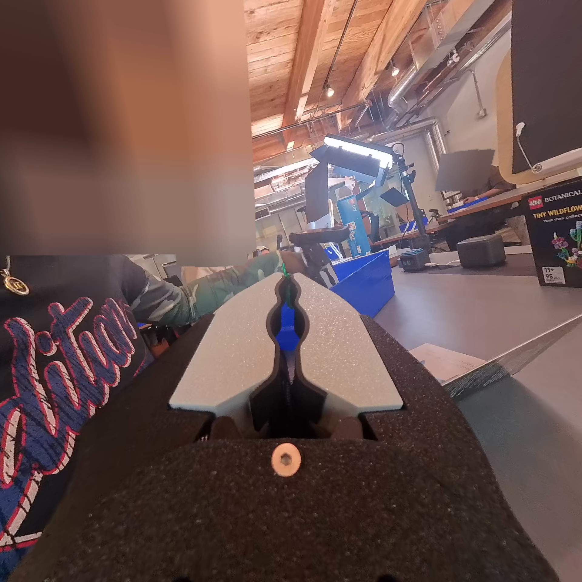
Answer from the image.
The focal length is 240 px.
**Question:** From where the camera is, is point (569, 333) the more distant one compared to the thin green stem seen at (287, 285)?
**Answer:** Yes.

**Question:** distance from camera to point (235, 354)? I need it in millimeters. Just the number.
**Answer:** 79

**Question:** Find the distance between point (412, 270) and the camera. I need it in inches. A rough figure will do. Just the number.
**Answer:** 29

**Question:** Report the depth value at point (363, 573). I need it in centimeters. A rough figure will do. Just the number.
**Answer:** 4

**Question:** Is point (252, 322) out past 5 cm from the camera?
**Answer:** Yes.

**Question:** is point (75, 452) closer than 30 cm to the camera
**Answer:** Yes.

